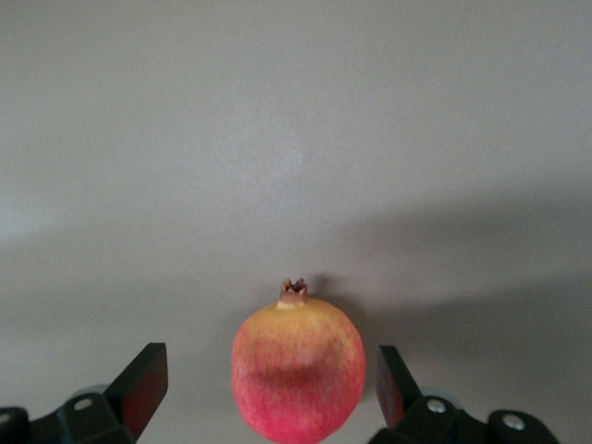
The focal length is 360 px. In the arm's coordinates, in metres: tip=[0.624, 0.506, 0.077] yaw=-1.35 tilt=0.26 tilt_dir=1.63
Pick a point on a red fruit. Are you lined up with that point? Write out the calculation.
Red fruit: pixel (298, 382)
Spot straight below the gripper: (283, 341)
Error right in the picture ≈ 0.008 m
Error up in the picture ≈ -0.017 m
Picture right, in the arm's axes = (cos(yaw), sin(yaw)) = (cos(-1.35), sin(-1.35)) = (0.219, -0.976)
Picture up, in the arm's axes = (-sin(yaw), cos(yaw)) = (0.976, 0.219)
Move = error right * picture right + error up * picture up = 0.008 * (0.219, -0.976) + (-0.017) * (0.976, 0.219) = (-0.015, -0.012) m
Goal = tip + move = (0.624, 0.506) + (-0.015, -0.012) = (0.609, 0.494) m
Length of the move = sqrt((-0.015)^2 + (-0.012)^2) = 0.019 m
Lined up (within 0.02 m)? 0.019 < 0.02, so yes
